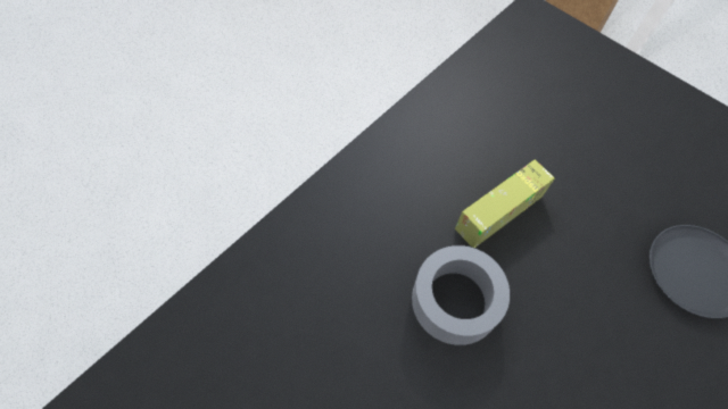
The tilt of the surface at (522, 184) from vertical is 90 deg.
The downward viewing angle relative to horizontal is 62 deg.
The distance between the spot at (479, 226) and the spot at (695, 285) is 0.30 metres.
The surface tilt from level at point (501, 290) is 0 deg.
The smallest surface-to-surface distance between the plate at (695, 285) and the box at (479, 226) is 0.15 metres.
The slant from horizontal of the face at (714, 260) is 0 deg.
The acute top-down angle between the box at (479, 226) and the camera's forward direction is 50 deg.
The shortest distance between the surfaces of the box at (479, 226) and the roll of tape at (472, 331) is 0.02 metres.
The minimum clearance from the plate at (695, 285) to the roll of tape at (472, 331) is 0.21 metres.
